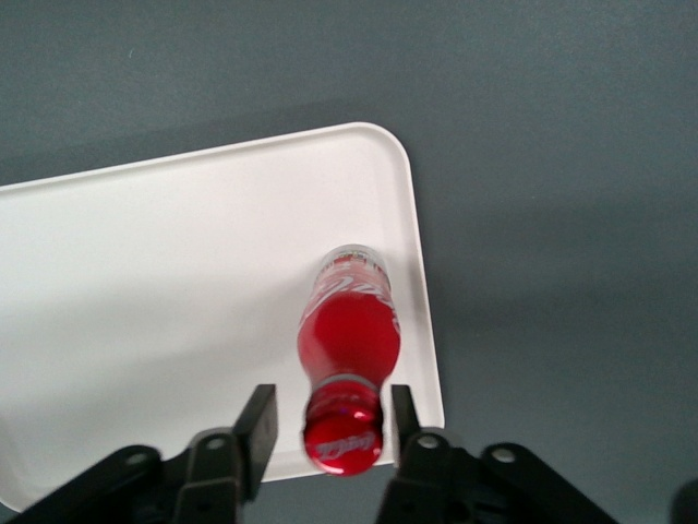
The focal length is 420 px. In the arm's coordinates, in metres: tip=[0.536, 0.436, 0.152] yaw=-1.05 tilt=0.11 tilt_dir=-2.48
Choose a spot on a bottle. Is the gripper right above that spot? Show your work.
Bottle: at (350, 328)
Spot straight below the gripper: (327, 406)
Offset right in the image ≈ 0.009 m
Offset up in the image ≈ 0.019 m
Image right, in the arm's axes = (cos(yaw), sin(yaw)) = (cos(-1.05), sin(-1.05)) = (0.498, -0.867)
Image up, in the arm's axes = (-sin(yaw), cos(yaw)) = (0.867, 0.498)
Move = offset right · image right + offset up · image up = 0.009 · (0.498, -0.867) + 0.019 · (0.867, 0.498) = (0.021, 0.002) m
New position = tip + move = (0.536, 0.436) + (0.021, 0.002) = (0.557, 0.438) m
Length of the move = √(0.021² + 0.002²) = 0.021 m
Lined up (within 0.02 m)? 0.021 ≥ 0.02, so no
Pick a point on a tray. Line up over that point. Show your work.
Tray: at (156, 281)
Spot straight below the gripper: (327, 406)
Offset right in the image ≈ -0.136 m
Offset up in the image ≈ 0.006 m
Image right, in the arm's axes = (cos(yaw), sin(yaw)) = (cos(-1.05), sin(-1.05)) = (0.498, -0.867)
Image up, in the arm's axes = (-sin(yaw), cos(yaw)) = (0.867, 0.498)
Move = offset right · image right + offset up · image up = -0.136 · (0.498, -0.867) + 0.006 · (0.867, 0.498) = (-0.063, 0.121) m
New position = tip + move = (0.536, 0.436) + (-0.063, 0.121) = (0.473, 0.557) m
Length of the move = √((-0.063)² + 0.121²) = 0.136 m
Lined up before the move (within 0.02 m)? 0.136 ≥ 0.02, so no
